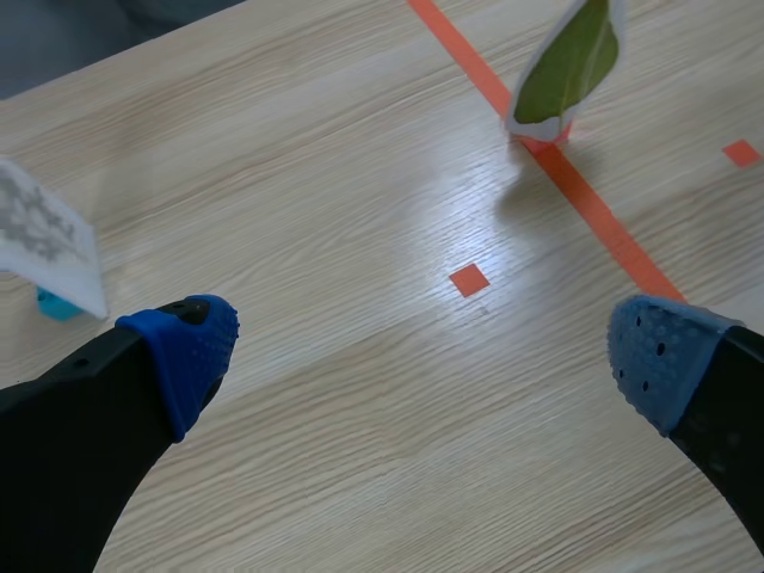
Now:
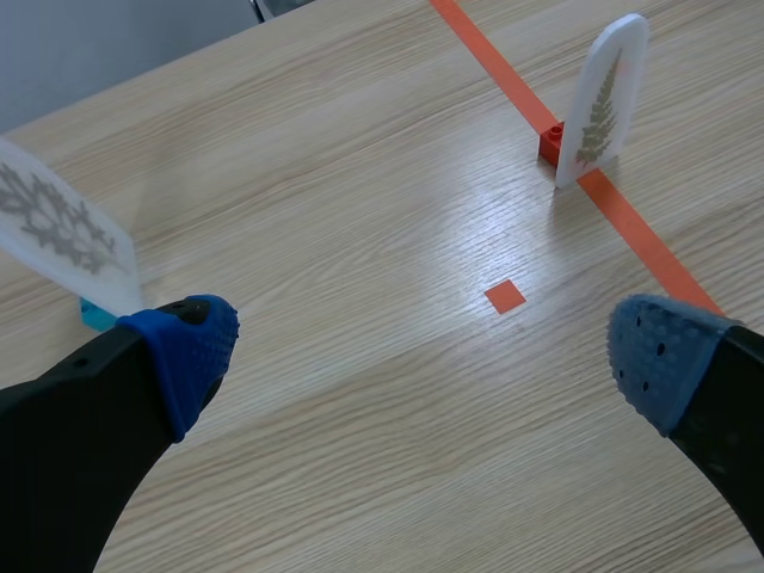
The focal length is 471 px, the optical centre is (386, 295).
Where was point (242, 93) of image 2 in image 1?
[207, 79]
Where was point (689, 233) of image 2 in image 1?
[648, 216]
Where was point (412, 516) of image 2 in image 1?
[376, 499]
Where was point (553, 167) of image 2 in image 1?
[517, 152]
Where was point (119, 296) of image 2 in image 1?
[79, 285]
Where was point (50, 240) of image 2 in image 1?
[3, 227]
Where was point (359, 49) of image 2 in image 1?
[326, 35]
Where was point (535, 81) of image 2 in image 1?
[501, 68]
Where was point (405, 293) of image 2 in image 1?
[370, 277]
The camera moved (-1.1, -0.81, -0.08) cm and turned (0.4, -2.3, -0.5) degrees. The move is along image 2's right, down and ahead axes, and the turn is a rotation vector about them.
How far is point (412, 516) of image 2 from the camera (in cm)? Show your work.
Same point in image 1: (376, 499)
Lens distortion: small
With the camera's turn undone = (376, 499) rotated by (-0.4, 2.3, 0.5) degrees = (393, 503)
Parallax in x = 393 - 412 = -19 px
Pixels from centre = 393 - 386 = 7 px
Depth = (focal length · move right - pixels from centre · move ahead) / parallax = (471 · (-1.1) - 7 · (-0.08)) / (-19) = (-518.1 - (-0.56)) / (-19) = -517.54 / (-19) = 27.2 cm
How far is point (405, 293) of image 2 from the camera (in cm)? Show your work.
Same point in image 1: (370, 277)
Lens distortion: small
With the camera's turn undone = (370, 277) rotated by (-0.4, 2.3, 0.5) degrees = (389, 280)
Parallax in x = 389 - 405 = -16 px
Pixels from centre = 389 - 386 = 3 px
Depth = (focal length · move right - pixels from centre · move ahead) / parallax = (471 · (-1.1) - 3 · (-0.08)) / (-16) = (-518.1 - (-0.24)) / (-16) = -517.86 / (-16) = 32.4 cm
